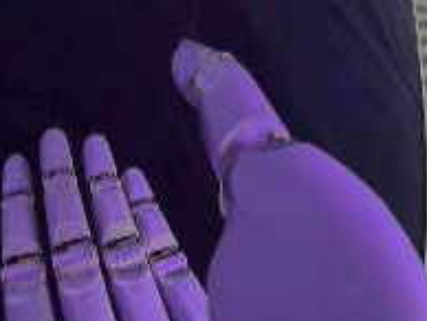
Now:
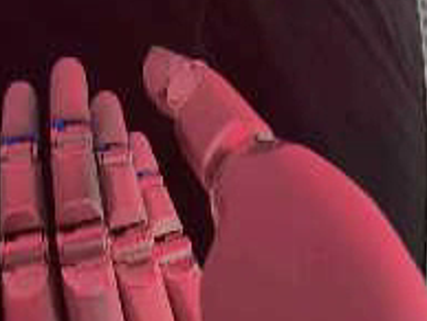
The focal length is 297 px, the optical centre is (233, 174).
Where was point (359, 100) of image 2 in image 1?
[355, 99]
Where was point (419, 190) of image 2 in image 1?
[416, 187]
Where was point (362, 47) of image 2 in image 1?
[357, 45]
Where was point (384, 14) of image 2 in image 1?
[378, 11]
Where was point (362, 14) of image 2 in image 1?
[356, 12]
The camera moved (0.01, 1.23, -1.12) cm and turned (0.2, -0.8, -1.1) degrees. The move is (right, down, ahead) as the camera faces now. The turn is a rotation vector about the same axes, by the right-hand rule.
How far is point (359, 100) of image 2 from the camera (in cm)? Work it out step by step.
Match in image 1: (355, 99)
Lens distortion: too large to triangulate
Depth ≈ 107.2 cm
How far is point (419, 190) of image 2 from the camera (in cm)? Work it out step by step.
Match in image 1: (416, 187)
Lens distortion: too large to triangulate
Depth ≈ 131.2 cm
